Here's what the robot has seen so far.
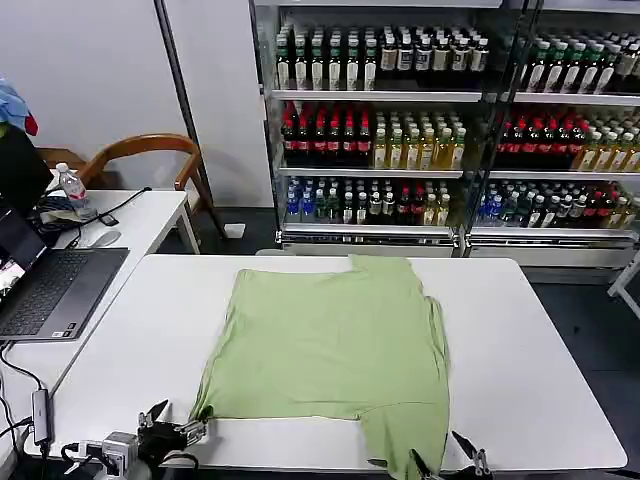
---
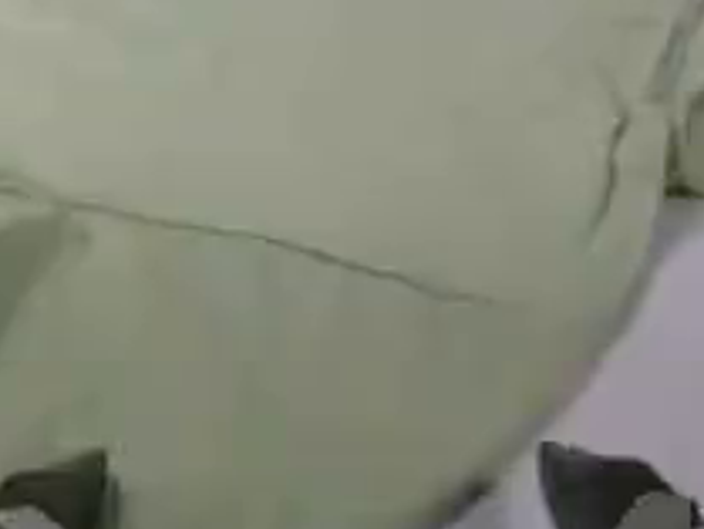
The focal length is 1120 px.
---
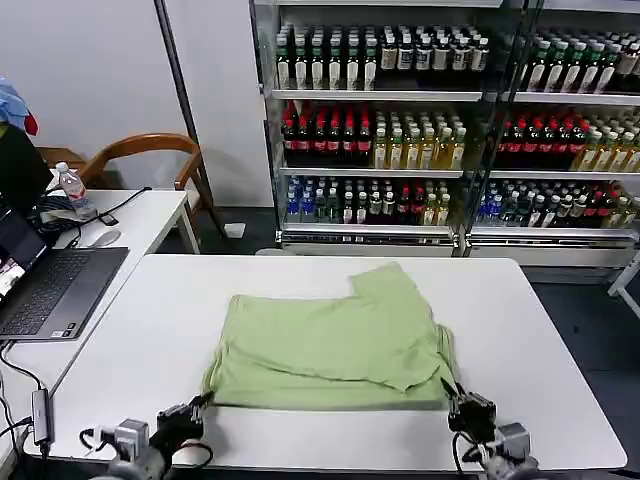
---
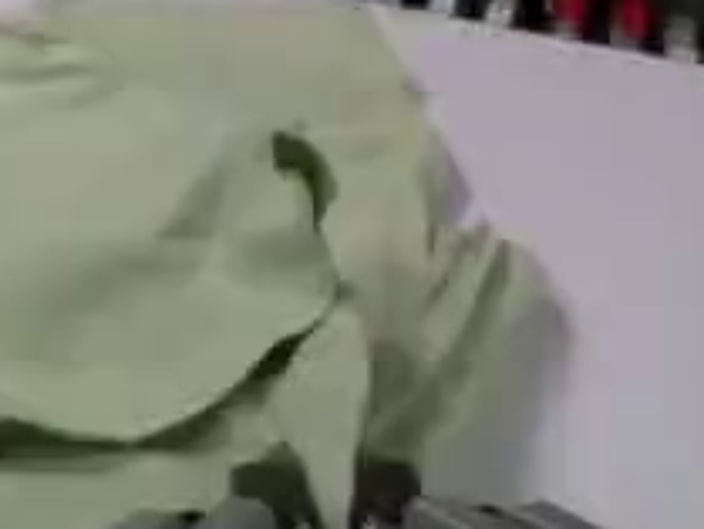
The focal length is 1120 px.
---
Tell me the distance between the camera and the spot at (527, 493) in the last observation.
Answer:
11.3in
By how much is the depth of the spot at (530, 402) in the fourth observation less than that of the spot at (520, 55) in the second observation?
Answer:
4.7in
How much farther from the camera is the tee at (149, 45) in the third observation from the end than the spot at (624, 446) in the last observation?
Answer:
4.3in
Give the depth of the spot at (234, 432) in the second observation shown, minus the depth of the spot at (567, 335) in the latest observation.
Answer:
-4.4in
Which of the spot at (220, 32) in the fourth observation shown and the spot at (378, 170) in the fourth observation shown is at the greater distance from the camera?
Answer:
the spot at (220, 32) in the fourth observation shown
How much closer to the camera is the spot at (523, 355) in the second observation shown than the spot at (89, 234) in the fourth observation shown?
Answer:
2.9in
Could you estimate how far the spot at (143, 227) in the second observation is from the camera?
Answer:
12.2in
